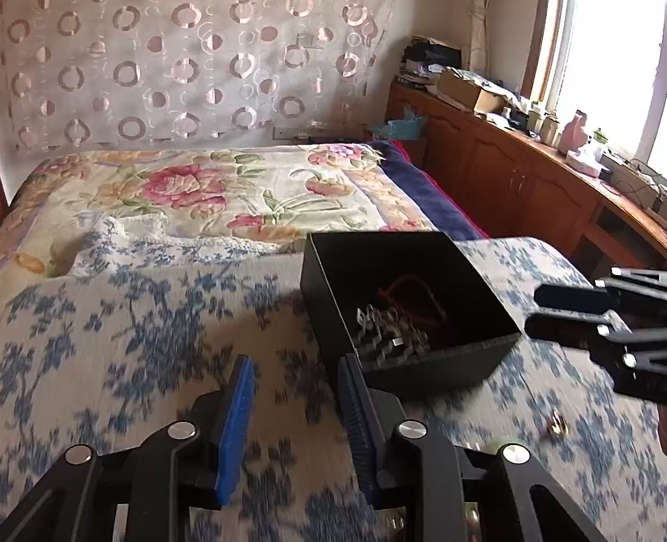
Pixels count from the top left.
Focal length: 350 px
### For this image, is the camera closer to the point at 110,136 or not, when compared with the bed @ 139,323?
No.

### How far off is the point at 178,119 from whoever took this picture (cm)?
Somewhere near 168.6 centimetres.

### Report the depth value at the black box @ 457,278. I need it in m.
About 0.286 metres from the camera.

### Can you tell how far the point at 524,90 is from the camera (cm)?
Maybe 159.2 centimetres.

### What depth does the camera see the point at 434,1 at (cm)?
172.2 centimetres from the camera.

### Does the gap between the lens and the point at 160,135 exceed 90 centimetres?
Yes.

